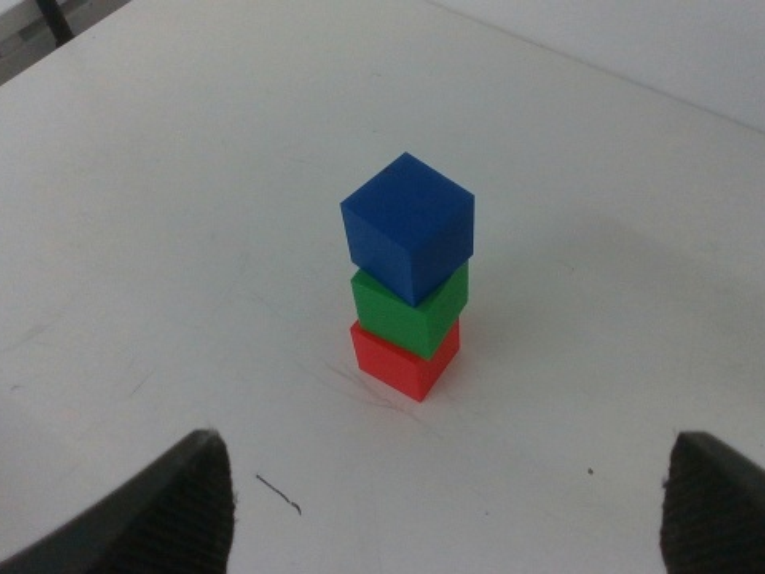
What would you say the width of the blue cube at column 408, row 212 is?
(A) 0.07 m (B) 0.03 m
(A) 0.07 m
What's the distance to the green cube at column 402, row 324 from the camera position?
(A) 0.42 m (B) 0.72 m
(A) 0.42 m
